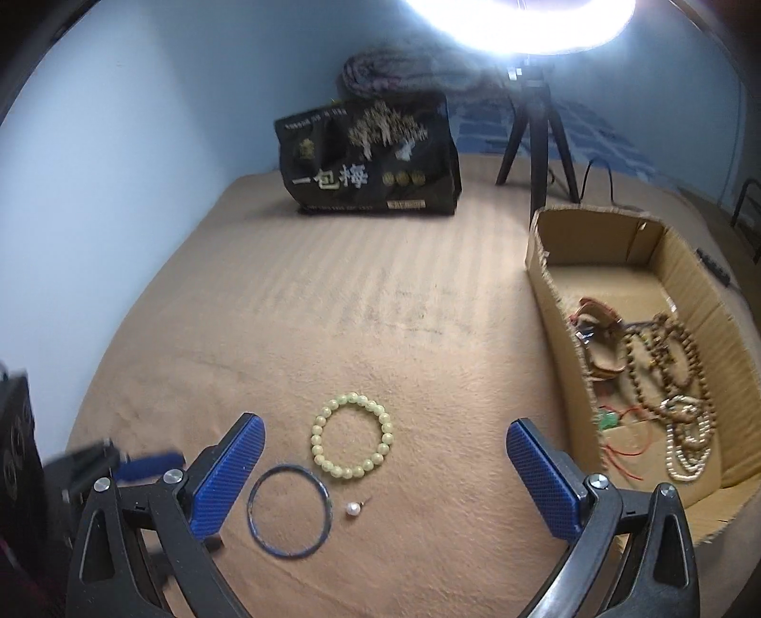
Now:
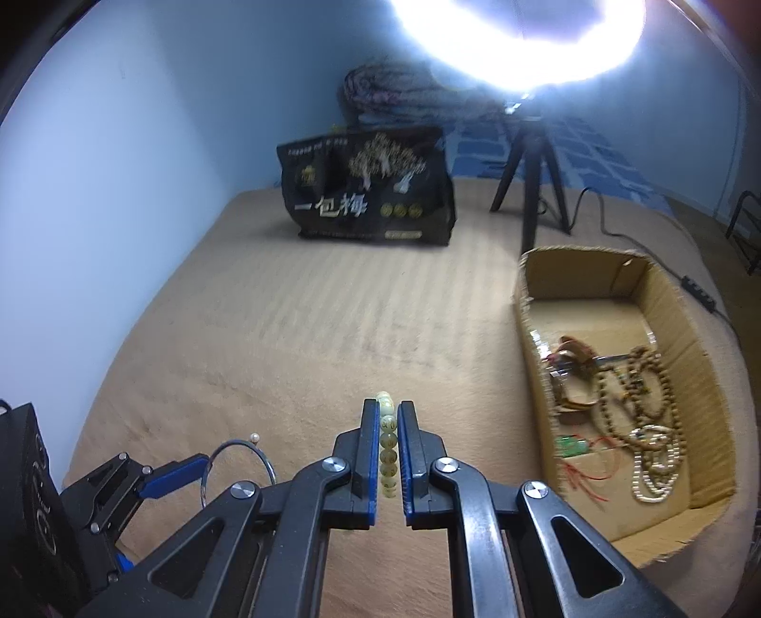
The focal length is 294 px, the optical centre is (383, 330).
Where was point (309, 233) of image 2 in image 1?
[308, 209]
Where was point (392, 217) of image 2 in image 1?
[394, 185]
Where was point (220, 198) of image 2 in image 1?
[218, 184]
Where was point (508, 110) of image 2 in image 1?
[510, 76]
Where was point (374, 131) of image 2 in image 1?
[372, 98]
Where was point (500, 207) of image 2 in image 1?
[505, 181]
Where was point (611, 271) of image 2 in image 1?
[626, 235]
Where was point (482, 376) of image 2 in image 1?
[498, 343]
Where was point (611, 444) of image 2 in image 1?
[641, 416]
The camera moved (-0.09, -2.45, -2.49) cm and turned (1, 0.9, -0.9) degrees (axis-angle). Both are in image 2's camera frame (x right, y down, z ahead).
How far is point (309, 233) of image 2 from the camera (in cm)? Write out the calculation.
Match in image 1: (308, 209)
Lens distortion: too large to triangulate
Estimated depth ≈ 42.1 cm
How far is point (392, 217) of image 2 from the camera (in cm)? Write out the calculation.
Match in image 1: (394, 185)
Lens distortion: too large to triangulate
Estimated depth ≈ 34.9 cm
